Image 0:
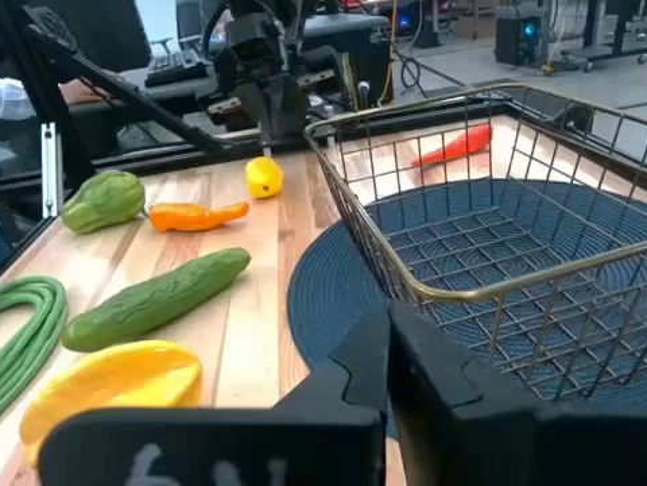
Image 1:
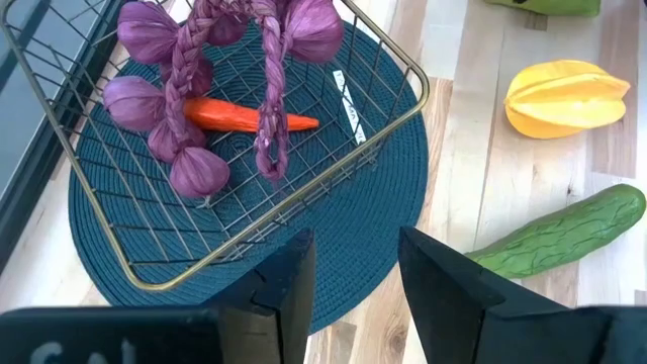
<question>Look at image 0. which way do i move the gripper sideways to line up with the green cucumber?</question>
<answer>left</answer>
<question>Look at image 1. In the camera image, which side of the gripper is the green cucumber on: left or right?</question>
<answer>right</answer>
